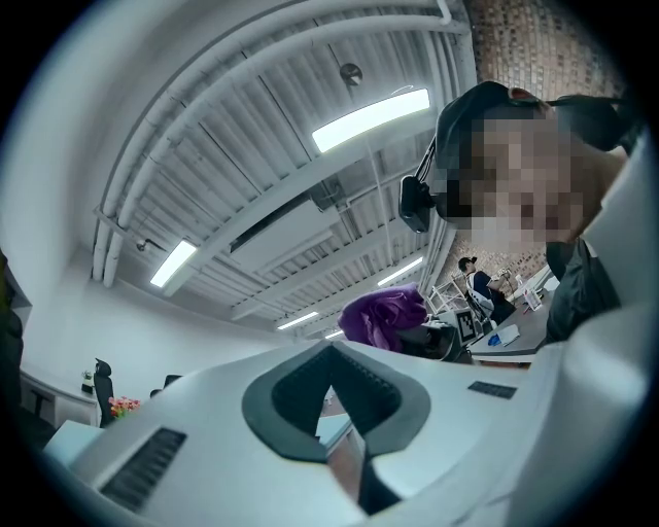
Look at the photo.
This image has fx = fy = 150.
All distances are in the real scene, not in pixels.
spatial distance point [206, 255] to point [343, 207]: 2.20 metres
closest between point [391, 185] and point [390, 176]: Point [390, 176]
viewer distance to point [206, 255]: 2.03 metres
